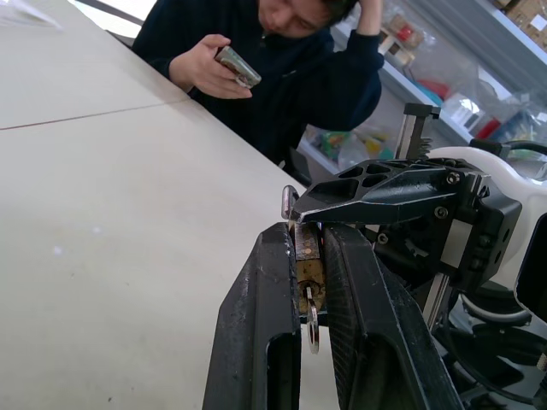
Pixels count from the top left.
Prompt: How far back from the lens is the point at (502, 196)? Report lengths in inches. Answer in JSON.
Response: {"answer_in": 5.0}

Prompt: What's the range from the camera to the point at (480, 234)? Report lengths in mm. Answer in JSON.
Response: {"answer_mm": 121}

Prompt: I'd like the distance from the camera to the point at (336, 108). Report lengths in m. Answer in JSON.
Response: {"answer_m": 0.723}

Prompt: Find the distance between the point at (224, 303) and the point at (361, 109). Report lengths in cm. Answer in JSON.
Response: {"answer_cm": 71.6}

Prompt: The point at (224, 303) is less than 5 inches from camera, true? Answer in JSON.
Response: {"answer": true}

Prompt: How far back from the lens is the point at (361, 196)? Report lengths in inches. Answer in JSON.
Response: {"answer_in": 3.8}

